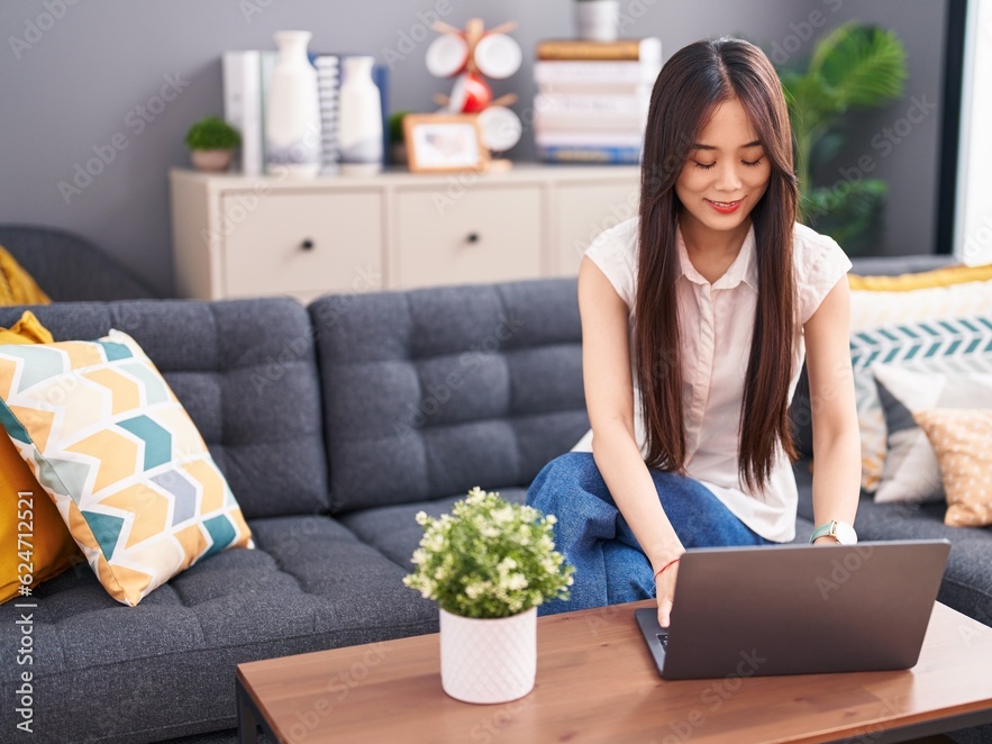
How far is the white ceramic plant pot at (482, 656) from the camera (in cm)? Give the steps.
Endpoints: (439, 656), (537, 656)
True size ≈ 10.8 cm
Size in pixels = 537 - 439 = 98 px
Focal length ≈ 1200 px
Depth = focal length * true size / size in pixels = 1200 * 10.8 / 98 = 132.2 cm
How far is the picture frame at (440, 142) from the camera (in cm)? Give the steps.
Endpoints: (404, 142), (482, 142)
True size ≈ 22.4 cm
Size in pixels = 482 - 404 = 78 px
Depth = focal length * true size / size in pixels = 1200 * 22.4 / 78 = 344.6 cm
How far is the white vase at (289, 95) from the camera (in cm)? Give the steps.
Endpoints: (293, 30), (292, 175)
True size ≈ 38.6 cm
Size in pixels = sqrt((293 - 292)^2 + (175 - 30)^2) = 145 px
Depth = focal length * true size / size in pixels = 1200 * 38.6 / 145 = 319.4 cm
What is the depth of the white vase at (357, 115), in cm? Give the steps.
Endpoints: (360, 55), (360, 174)
True size ≈ 32.7 cm
Size in pixels = 174 - 55 = 119 px
Depth = focal length * true size / size in pixels = 1200 * 32.7 / 119 = 329.7 cm
